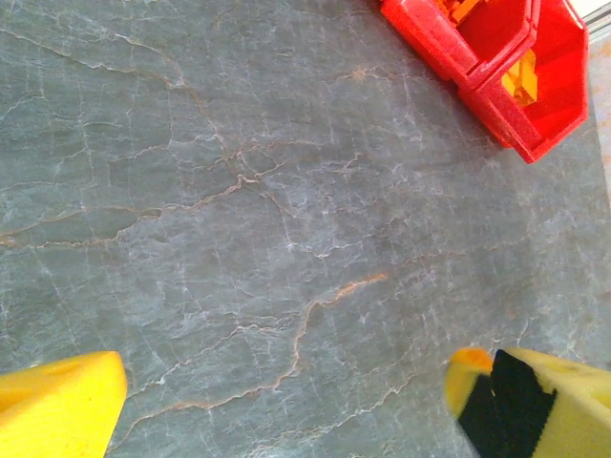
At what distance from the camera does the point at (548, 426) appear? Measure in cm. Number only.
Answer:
7.2
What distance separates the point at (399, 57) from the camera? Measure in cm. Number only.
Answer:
35.1
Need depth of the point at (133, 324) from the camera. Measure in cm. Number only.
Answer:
18.7
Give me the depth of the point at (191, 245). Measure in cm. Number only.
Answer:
21.0
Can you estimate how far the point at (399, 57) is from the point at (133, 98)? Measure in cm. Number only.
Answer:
25.2
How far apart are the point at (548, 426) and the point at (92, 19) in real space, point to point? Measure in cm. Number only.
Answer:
25.5
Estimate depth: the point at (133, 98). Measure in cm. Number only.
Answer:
20.6
